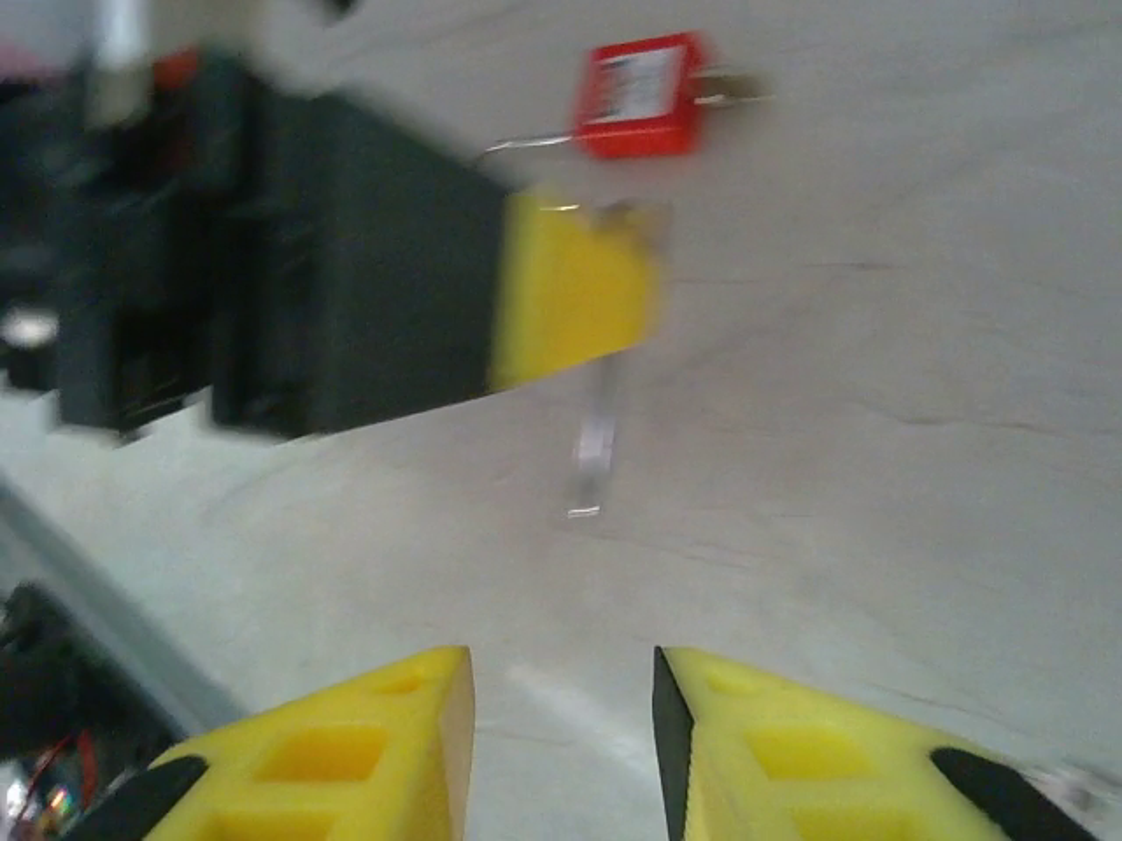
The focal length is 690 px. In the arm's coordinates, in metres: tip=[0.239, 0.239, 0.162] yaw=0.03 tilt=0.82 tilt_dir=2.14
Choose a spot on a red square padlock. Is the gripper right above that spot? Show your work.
Red square padlock: pixel (637, 109)
Where the gripper would land: (790, 618)
Offset right in the image ≈ -0.033 m
Offset up in the image ≈ 0.184 m
Image right, in the arm's axes = (cos(yaw), sin(yaw)) = (cos(0.03), sin(0.03)) = (1.000, 0.030)
Image up, in the arm's axes = (-sin(yaw), cos(yaw)) = (-0.030, 1.000)
Move = offset right × image right + offset up × image up = -0.033 × (1.000, 0.030) + 0.184 × (-0.030, 1.000) = (-0.039, 0.183) m
New position = tip + move = (0.239, 0.239) + (-0.039, 0.183) = (0.200, 0.422) m
Distance to move = √((-0.039)² + 0.183²) = 0.187 m
Lined up (within 0.02 m)? 0.187 ≥ 0.02, so no
